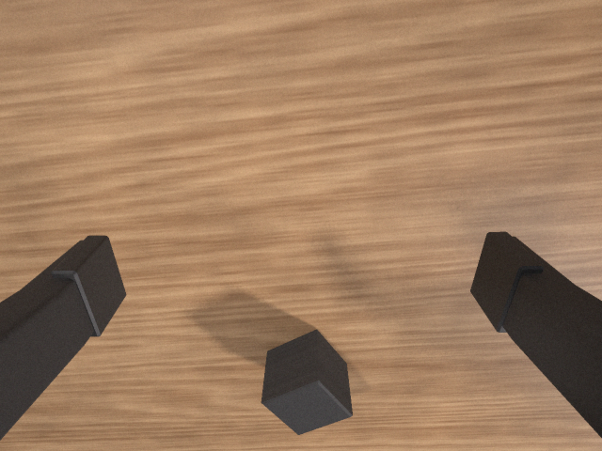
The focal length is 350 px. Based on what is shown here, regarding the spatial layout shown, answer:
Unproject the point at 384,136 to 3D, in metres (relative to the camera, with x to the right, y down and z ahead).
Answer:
(0.047, -0.050, 0.199)

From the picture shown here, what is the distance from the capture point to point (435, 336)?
0.918 ft

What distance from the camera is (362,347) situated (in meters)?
0.29

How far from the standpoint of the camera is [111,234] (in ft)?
0.77

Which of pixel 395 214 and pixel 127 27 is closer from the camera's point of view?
pixel 127 27

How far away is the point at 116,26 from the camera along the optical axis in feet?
0.57

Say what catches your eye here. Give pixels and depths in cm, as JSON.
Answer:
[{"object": "block", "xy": [307, 383], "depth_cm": 24.0}]

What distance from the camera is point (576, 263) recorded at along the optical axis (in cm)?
24.2

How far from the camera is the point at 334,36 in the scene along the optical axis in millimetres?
174

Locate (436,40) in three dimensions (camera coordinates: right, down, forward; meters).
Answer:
(0.067, -0.091, 0.174)

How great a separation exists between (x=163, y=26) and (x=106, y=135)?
2.71 inches

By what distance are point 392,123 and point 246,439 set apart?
33.5 centimetres

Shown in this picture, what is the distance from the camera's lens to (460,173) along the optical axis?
20.9 cm

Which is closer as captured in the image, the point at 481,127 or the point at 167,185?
the point at 481,127

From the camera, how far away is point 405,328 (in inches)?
10.85

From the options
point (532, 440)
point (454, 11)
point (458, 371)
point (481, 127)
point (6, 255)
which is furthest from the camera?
point (532, 440)

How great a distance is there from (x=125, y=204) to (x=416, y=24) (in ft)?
0.63

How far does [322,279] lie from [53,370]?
19.4cm
